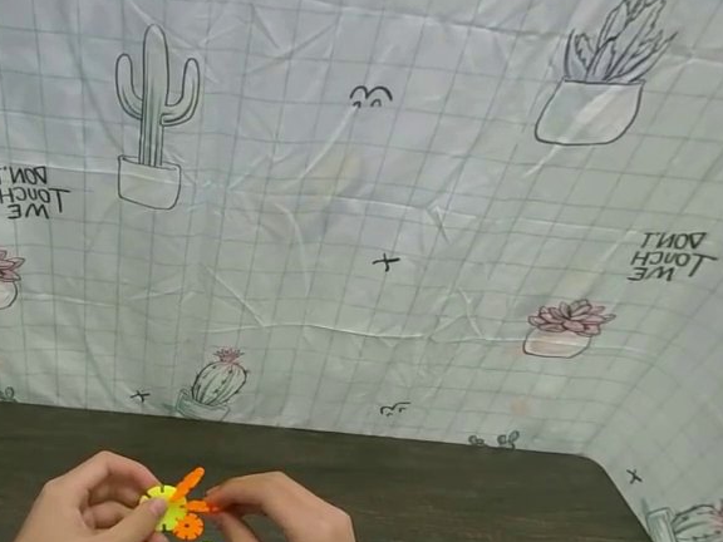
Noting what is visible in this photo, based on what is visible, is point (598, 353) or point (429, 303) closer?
point (429, 303)

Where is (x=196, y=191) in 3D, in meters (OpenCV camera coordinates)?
(-0.146, -0.081, 0.541)

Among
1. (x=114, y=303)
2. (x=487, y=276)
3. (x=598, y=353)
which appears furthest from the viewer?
(x=598, y=353)

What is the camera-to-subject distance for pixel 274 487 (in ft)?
1.196

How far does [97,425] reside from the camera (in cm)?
64.6

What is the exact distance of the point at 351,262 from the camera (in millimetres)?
631

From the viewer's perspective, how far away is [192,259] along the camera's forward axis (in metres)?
0.582

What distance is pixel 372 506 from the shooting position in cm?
66.1

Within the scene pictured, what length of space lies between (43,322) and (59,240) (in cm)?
11.5

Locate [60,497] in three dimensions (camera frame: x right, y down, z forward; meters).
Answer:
(-0.179, 0.154, 0.329)

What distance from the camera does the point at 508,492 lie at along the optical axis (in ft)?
2.414

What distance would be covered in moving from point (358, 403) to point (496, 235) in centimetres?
25.6

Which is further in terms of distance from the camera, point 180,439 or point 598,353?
point 598,353

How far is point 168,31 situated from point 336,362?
15.90 inches

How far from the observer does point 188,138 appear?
1.674 ft

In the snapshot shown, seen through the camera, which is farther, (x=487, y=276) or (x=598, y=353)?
(x=598, y=353)

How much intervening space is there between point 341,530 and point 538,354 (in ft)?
1.386

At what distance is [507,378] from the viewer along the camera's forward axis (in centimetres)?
74.2

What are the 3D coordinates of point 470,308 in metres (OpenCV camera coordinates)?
(0.105, 0.044, 0.672)

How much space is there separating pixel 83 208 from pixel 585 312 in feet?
1.698

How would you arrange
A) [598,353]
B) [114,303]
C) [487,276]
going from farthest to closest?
[598,353]
[487,276]
[114,303]

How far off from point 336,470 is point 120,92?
496mm

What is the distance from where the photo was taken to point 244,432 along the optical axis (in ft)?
2.313
